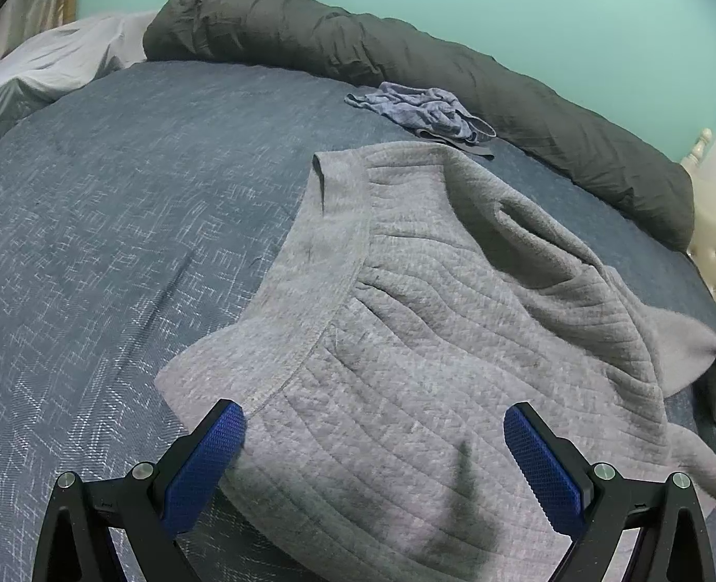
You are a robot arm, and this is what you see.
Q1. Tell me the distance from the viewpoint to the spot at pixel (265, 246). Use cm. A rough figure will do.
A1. about 23 centimetres

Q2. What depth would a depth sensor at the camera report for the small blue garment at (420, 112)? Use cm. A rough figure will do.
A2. about 49 centimetres

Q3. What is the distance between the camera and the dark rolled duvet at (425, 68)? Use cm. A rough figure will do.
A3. about 57 centimetres

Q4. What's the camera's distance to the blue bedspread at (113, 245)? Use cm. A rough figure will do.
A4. about 19 centimetres

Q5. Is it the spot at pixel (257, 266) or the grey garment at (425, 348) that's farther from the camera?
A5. the spot at pixel (257, 266)

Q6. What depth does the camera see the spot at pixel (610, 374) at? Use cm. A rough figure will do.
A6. about 21 centimetres

